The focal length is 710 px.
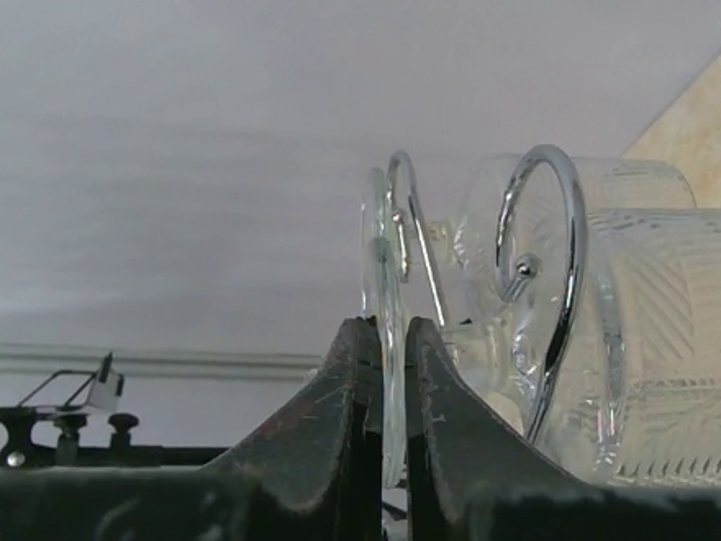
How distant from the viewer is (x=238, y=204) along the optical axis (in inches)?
28.33

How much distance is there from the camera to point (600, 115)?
61.9 centimetres

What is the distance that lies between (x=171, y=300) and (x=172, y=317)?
0.141 feet

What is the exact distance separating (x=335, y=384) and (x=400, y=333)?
29mm

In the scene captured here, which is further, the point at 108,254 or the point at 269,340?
the point at 269,340

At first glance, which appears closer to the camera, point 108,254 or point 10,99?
point 10,99

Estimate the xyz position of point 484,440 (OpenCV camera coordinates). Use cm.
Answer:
(1.5, 2.0, 8.4)

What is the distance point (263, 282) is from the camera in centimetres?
86.8

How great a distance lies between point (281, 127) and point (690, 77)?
13.99 inches

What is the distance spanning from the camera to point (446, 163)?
26.61 inches

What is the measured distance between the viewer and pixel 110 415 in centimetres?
69.1

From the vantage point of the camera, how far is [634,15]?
1.691 feet

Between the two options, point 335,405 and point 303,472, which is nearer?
point 303,472

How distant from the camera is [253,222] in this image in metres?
0.750

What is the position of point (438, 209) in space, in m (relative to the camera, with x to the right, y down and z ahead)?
(0.083, -0.066, 0.746)

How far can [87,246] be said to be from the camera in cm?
77.1

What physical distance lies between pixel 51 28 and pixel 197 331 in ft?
1.746
